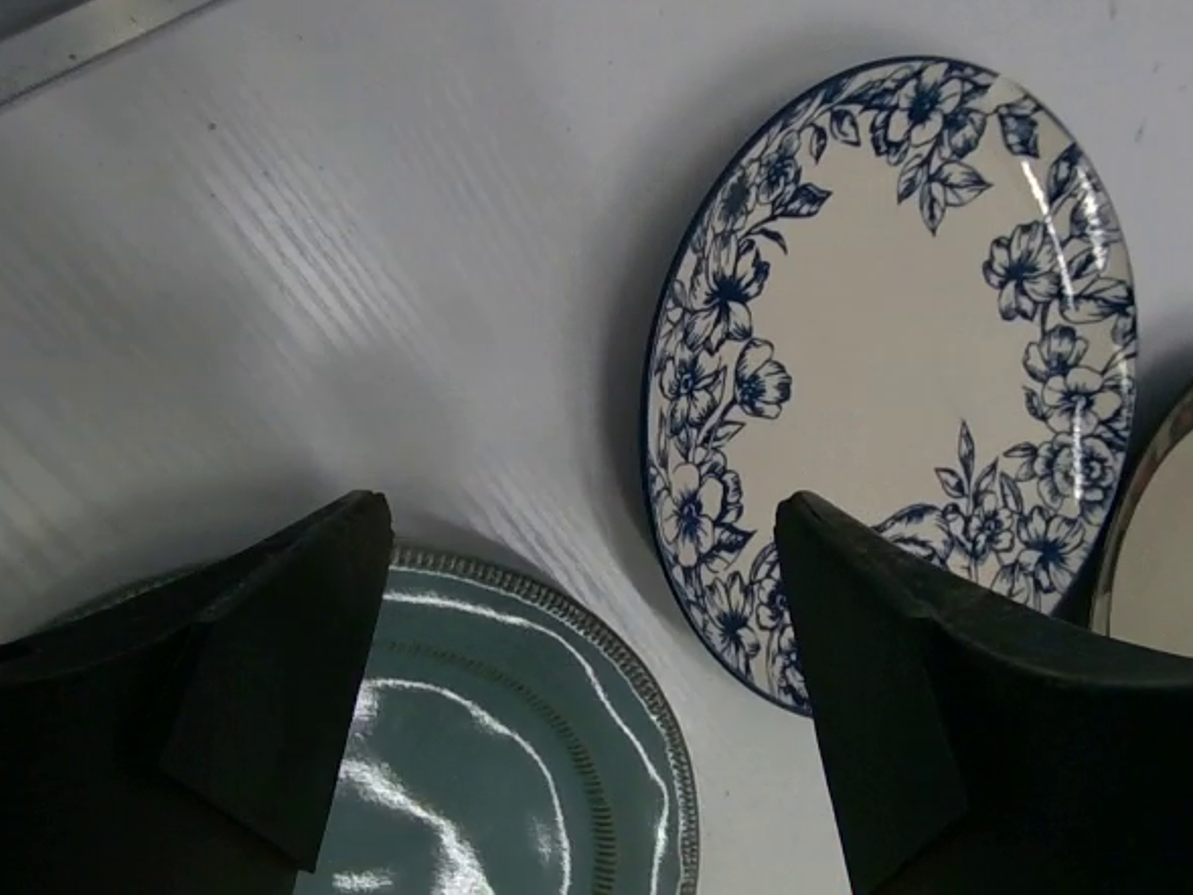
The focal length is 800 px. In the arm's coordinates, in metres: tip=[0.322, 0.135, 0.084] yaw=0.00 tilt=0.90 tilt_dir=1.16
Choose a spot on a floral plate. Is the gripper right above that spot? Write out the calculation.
Floral plate: pixel (894, 333)
Going straight down, the gripper lands at: (473, 460)
Gap right in the image ≈ 0.145 m
Gap up in the image ≈ 0.035 m
Image right, in the arm's axes = (cos(yaw), sin(yaw)) = (cos(0.00), sin(0.00)) = (1.000, 0.000)
Image up, in the arm's axes = (-sin(yaw), cos(yaw)) = (0.000, 1.000)
Move = gap right × image right + gap up × image up = 0.145 × (1.000, 0.000) + 0.035 × (0.000, 1.000) = (0.145, 0.035) m
Goal = tip + move = (0.322, 0.135) + (0.145, 0.035) = (0.467, 0.170) m
Distance to move = √(0.145² + 0.035²) = 0.149 m
Lined up (within 0.02 m)? 0.149 ≥ 0.02, so no
